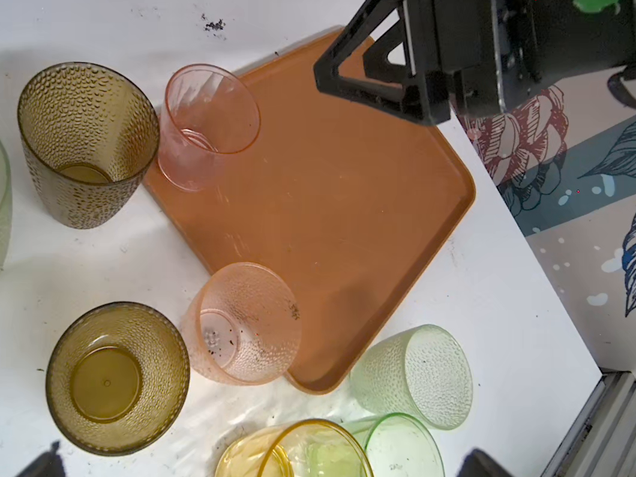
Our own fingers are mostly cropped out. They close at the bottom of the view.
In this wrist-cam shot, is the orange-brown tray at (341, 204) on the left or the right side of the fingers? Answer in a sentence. To grasp the orange-brown tray, the jaws have to slide right.
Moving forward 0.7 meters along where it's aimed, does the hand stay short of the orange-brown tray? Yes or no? no
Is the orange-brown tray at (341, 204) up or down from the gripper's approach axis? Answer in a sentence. In the gripper's own frame, pointing straight at the orange-brown tray at (341, 204) requires the gripper to move down.
